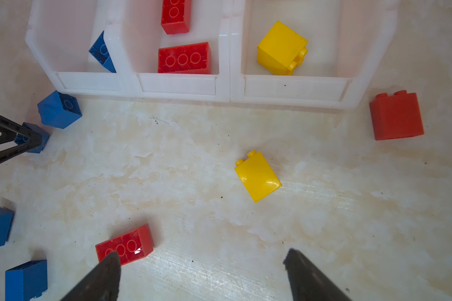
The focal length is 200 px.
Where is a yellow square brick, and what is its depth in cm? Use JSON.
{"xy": [256, 175], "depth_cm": 20.0}
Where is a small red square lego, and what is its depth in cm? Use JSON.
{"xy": [396, 112], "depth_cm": 19.0}
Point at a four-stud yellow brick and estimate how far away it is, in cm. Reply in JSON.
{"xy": [282, 48], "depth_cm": 20.2}
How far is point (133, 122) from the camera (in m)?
0.278
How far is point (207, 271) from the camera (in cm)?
23.4
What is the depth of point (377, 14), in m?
0.149
